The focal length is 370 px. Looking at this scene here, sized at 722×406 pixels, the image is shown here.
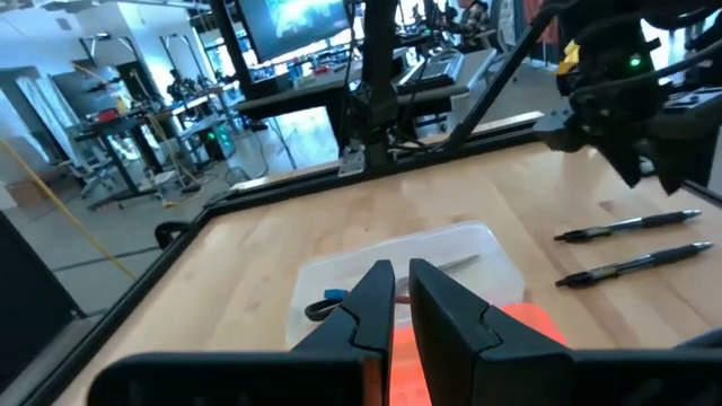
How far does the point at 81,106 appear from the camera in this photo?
4.16 metres

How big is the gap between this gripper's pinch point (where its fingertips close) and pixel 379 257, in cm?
35.8

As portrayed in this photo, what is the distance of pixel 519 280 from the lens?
36.6cm

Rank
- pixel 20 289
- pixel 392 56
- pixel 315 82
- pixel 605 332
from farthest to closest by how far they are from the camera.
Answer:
pixel 20 289, pixel 315 82, pixel 392 56, pixel 605 332

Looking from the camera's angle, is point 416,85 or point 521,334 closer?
point 521,334

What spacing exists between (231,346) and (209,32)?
4.90m

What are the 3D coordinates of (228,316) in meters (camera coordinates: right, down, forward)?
(-0.167, 0.135, 0.448)

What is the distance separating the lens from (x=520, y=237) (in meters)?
0.43

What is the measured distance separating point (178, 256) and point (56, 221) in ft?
16.99

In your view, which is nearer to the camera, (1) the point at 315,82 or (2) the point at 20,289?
(1) the point at 315,82

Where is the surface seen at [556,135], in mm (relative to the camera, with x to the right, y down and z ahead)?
(179, -66, 337)

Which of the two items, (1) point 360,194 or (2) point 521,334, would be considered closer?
(2) point 521,334

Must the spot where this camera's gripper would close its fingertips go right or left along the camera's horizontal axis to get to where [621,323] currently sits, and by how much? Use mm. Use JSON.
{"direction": "right", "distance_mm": 199}

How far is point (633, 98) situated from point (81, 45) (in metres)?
5.54

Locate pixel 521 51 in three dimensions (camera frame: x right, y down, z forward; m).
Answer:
(0.261, -0.257, 0.598)

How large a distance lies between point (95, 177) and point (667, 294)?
567.6 cm

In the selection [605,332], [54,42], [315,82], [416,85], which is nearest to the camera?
[605,332]

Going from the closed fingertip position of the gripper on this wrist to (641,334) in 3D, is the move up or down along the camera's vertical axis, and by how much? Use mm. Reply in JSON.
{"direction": "down", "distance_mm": 80}

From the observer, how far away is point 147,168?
4.23m

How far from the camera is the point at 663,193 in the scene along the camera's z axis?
0.43 m

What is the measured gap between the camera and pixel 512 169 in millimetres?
593

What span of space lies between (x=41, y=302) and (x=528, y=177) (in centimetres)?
282.2

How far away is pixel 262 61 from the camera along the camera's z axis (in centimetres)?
112.4

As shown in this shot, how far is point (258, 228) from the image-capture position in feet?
2.16

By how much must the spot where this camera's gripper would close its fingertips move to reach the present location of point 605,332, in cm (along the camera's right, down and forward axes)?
(18.4, 8.2, 18.1)

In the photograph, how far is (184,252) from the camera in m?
0.66

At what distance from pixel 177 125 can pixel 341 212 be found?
14.238 ft
